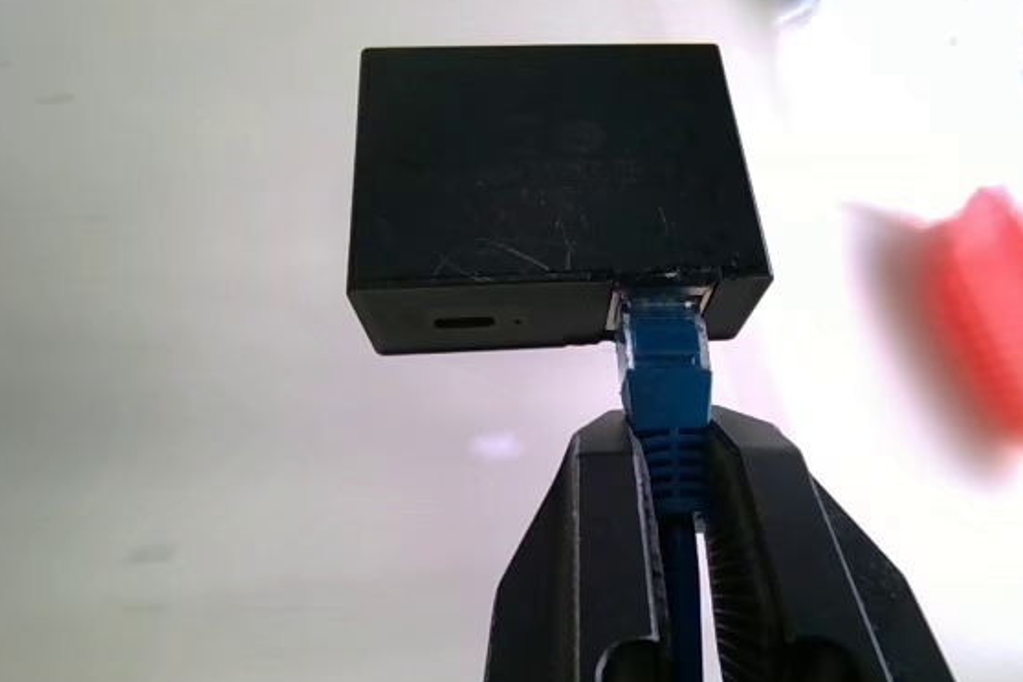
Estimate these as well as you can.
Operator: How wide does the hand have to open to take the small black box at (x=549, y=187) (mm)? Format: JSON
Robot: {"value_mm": 54}
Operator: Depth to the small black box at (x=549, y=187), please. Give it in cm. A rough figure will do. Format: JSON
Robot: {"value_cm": 10}
